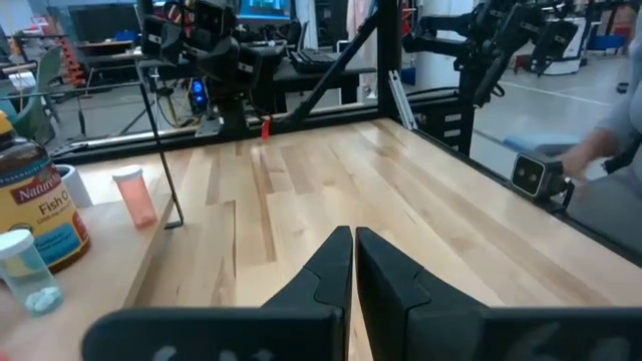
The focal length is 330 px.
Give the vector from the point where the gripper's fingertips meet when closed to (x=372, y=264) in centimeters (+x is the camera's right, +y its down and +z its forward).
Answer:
(0.2, 0.1, -3.0)

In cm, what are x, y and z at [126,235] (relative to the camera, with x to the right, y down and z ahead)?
(-17.9, 4.7, 29.3)

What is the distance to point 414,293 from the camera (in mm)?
62

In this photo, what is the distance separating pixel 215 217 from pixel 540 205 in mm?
358

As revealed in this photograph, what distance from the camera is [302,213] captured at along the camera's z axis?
0.356 meters

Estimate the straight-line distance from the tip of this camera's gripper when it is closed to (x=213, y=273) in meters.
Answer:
0.220

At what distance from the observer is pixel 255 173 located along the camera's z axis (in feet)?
1.445

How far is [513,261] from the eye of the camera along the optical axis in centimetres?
27.6

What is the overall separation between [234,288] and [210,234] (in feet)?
0.275

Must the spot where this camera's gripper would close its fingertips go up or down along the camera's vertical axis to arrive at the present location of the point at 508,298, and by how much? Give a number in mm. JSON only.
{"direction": "down", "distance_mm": 69}

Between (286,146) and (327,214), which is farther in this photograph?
(286,146)

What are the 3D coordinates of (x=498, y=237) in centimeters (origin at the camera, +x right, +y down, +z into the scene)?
(16.3, 5.0, 30.2)

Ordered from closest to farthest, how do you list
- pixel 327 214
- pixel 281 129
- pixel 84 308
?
pixel 84 308
pixel 327 214
pixel 281 129

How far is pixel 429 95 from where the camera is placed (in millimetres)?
794

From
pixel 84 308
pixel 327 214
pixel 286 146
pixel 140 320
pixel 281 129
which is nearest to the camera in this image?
pixel 140 320

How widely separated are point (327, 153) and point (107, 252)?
0.300 meters

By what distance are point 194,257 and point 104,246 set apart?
0.074m

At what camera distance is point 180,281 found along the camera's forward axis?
0.285m

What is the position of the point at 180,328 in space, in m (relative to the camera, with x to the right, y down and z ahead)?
(-0.016, 0.016, 0.035)

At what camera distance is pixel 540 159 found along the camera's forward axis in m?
0.364

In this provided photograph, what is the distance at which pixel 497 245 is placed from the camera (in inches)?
11.53

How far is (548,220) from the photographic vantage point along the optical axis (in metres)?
0.318

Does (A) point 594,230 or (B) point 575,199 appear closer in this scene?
(A) point 594,230

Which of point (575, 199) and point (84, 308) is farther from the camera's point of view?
point (575, 199)

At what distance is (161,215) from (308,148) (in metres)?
0.244

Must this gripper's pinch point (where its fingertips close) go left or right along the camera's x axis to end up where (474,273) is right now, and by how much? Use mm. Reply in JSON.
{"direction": "right", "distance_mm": 115}

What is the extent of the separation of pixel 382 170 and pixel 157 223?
0.266 meters
